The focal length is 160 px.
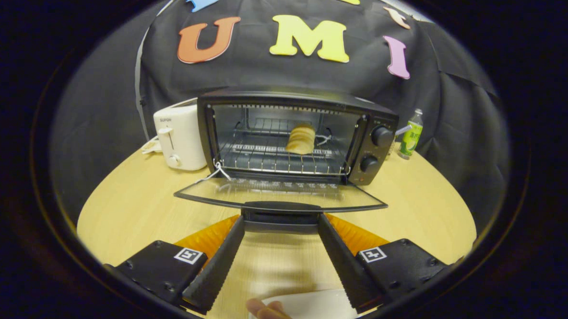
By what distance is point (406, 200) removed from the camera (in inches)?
10.60

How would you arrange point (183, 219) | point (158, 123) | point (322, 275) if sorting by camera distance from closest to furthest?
1. point (322, 275)
2. point (183, 219)
3. point (158, 123)

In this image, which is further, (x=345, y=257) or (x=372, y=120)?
(x=372, y=120)

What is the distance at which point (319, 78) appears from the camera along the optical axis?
541mm

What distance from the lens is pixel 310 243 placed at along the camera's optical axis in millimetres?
194

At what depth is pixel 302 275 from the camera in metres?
0.15

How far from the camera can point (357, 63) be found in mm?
504

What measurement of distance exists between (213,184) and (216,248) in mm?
223

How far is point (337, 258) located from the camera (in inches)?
3.25

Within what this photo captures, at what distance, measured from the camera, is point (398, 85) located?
1.761ft

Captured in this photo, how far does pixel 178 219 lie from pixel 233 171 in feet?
0.48

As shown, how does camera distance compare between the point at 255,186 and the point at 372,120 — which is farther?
the point at 255,186

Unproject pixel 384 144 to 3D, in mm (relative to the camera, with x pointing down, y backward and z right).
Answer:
(-28, -221, 165)

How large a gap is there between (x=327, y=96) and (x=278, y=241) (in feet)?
0.89

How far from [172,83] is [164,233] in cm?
70.4

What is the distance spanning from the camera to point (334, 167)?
30.4 cm

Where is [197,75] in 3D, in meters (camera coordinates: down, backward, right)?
(-0.410, -0.501, -0.363)

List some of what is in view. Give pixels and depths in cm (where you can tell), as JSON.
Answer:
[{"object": "white toaster", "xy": [181, 137], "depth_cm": 26.3}, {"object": "green bottle", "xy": [411, 136], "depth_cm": 39.9}, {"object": "door handle", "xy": [279, 211]}, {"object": "white plate", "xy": [312, 305]}, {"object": "toaster oven", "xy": [297, 136]}, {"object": "round wooden table", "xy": [129, 207]}]
